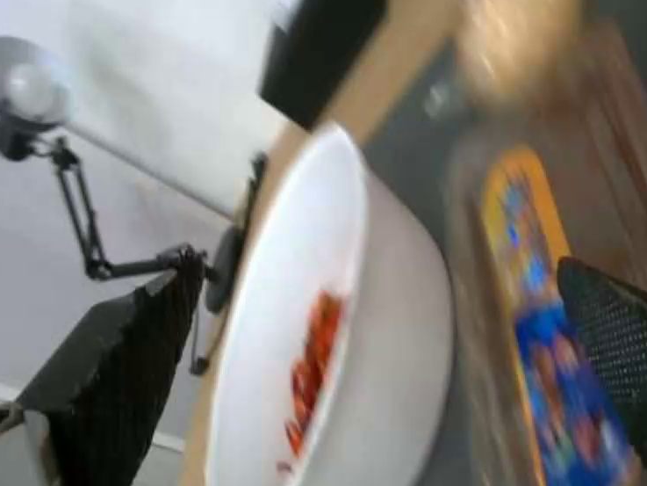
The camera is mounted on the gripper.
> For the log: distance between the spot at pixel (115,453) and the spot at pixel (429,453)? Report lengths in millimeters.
Approximately 226 mm.
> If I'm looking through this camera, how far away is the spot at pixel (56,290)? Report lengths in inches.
46.3 in from the camera.
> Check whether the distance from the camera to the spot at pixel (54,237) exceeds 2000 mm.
No.
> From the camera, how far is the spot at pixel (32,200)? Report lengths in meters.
About 1.079 m from the camera.
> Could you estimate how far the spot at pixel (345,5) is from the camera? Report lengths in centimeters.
The camera is 55.1 cm from the spot at pixel (345,5).
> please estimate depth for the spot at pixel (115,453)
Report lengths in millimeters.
84 mm from the camera.
